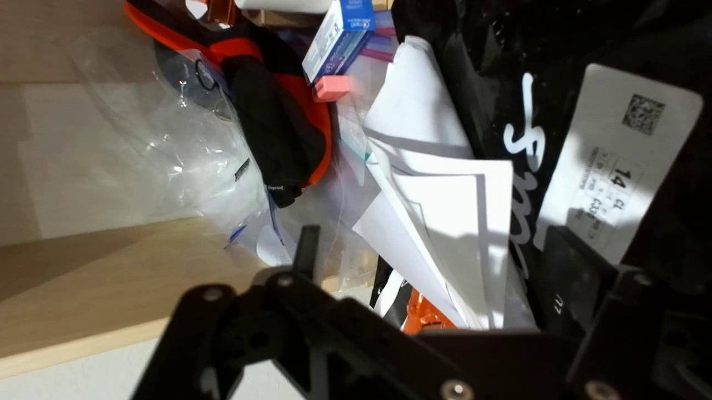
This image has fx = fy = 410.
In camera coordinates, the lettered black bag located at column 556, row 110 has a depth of 7.5 inches.
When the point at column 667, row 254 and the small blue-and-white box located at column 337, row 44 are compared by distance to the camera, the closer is the point at column 667, row 254.
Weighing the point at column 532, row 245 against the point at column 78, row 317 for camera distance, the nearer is the point at column 532, row 245.
